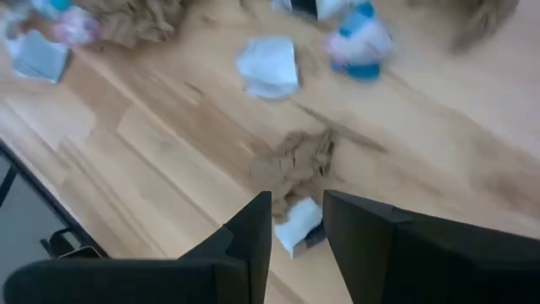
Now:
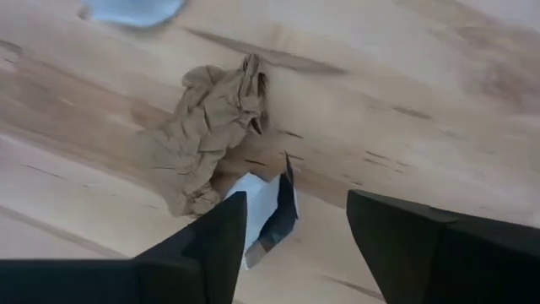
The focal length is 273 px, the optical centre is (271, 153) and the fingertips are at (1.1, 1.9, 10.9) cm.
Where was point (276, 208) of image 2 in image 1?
[320, 222]
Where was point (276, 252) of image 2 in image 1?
[313, 251]
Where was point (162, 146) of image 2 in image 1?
[265, 169]
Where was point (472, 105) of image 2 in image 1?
[474, 193]
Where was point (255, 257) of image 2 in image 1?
[299, 250]
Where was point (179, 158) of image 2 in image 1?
[272, 178]
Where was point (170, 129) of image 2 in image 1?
[272, 160]
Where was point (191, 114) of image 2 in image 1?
[286, 155]
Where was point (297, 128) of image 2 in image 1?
[347, 178]
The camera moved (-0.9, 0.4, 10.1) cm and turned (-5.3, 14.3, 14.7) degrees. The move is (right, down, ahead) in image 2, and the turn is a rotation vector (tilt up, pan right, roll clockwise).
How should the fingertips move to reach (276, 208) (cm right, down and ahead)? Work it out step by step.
Same point in image 1: (320, 222)
Lens distortion: small
Without the rotation = (320, 222) rotated by (5.3, -14.3, -14.7) degrees = (264, 189)
Parallax in y = 189 - 208 = -19 px
Pixels from centre = 189 - 153 = 36 px
Depth = (focal length · move down - pixels from centre · move ahead) / parallax = (273 · 0.4 - 36 · 10.1) / (-19) = (109.2 - 363.6) / (-19) = -254.4 / (-19) = 13.4 cm
Right of the camera = (x - centre x) · depth / focal length = (276 - 271) · 13.4 / 273 = 0.2 cm
Down from the camera = (y - centre y) · depth / focal length = (208 - 153) · 13.4 / 273 = 2.7 cm
From the fingertips = (right, down, depth) - fingertips = (0.2, 2.7, 13.4) - (1.1, 1.9, 10.9) = (-0.9, 0.8, 2.5) cm
Between the fingers? no
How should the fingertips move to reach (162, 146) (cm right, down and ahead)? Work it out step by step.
Same point in image 1: (265, 169)
Lens distortion: small
Without the rotation = (265, 169) rotated by (5.3, -14.3, -14.7) degrees = (197, 154)
Parallax in x = 197 - 162 = 35 px
Pixels from centre = 197 - 271 = -74 px
Depth = (focal length · move right - pixels from centre · move ahead) / parallax = (273 · (-0.9) - (-74) · 10.1) / 35 = (-245.7 - (-747.4)) / 35 = 501.7 / 35 = 14.3 cm
Right of the camera = (x - centre x) · depth / focal length = (162 - 271) · 14.3 / 273 = -5.7 cm
Down from the camera = (y - centre y) · depth / focal length = (146 - 153) · 14.3 / 273 = -0.4 cm
From the fingertips = (right, down, depth) - fingertips = (-5.7, -0.4, 14.3) - (1.1, 1.9, 10.9) = (-6.8, -2.3, 3.4) cm
Between the fingers? no
